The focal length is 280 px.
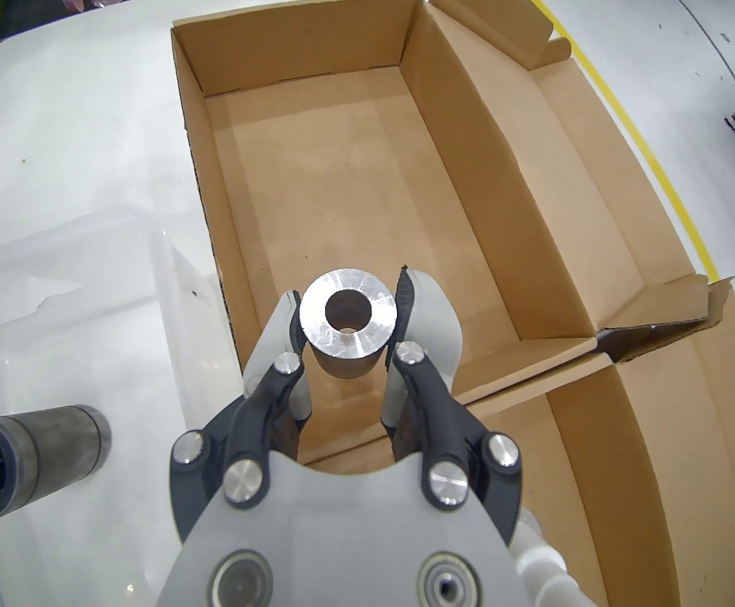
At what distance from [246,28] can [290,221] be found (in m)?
0.160

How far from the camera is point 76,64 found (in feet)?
0.839

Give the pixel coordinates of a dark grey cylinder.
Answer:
(46, 455)

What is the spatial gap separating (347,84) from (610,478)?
1.338 ft

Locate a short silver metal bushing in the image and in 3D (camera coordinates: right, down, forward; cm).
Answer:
[367, 340], at (0.4, 1.8, 10.4)

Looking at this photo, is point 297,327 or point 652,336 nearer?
point 297,327

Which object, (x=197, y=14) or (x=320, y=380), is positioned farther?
(x=197, y=14)

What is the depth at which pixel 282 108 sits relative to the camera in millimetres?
257

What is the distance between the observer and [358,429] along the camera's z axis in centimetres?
14.7

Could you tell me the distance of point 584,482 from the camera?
7.93 inches

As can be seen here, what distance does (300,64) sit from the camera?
253 mm

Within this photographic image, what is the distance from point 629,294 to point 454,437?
0.950 feet

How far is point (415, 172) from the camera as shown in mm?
255

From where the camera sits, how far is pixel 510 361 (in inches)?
7.07

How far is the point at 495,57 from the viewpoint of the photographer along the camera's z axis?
26.5cm

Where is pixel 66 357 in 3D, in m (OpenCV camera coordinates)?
(-0.218, 0.049, 0.195)

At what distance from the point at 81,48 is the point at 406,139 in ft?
1.203

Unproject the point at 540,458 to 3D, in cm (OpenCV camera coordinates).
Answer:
(14.9, 13.4, 21.0)

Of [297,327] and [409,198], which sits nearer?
[297,327]
